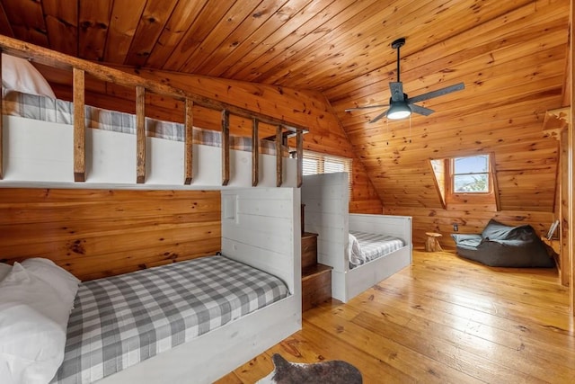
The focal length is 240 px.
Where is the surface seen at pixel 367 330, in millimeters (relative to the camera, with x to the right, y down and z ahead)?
(618, 1076, 1849)

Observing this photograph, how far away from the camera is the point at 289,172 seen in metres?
1.83

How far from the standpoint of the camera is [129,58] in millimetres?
1975

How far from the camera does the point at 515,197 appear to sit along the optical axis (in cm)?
374

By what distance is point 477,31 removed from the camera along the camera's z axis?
2.15m

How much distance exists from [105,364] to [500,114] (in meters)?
4.33

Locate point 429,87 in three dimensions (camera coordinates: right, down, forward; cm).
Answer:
(179, -131, 299)

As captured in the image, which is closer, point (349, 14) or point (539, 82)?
point (349, 14)

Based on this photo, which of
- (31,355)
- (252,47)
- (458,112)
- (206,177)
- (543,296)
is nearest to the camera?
(31,355)

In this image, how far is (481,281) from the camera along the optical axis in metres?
2.80

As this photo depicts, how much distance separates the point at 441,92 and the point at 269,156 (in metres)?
1.61

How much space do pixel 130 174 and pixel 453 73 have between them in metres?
3.37

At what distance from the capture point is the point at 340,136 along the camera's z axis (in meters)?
4.18

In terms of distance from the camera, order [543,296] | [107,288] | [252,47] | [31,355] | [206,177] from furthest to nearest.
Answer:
1. [543,296]
2. [252,47]
3. [107,288]
4. [206,177]
5. [31,355]

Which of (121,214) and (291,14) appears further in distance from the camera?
(121,214)

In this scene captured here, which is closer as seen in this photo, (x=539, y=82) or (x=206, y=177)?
(x=206, y=177)

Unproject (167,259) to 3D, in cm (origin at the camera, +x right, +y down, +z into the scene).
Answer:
(-116, 65, 230)

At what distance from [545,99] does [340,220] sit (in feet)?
8.87

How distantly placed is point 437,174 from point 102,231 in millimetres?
4925

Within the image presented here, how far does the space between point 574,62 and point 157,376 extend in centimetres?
351

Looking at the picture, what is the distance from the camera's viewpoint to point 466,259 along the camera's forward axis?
369 cm

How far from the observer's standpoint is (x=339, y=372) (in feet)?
3.83

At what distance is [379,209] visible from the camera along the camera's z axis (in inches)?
209
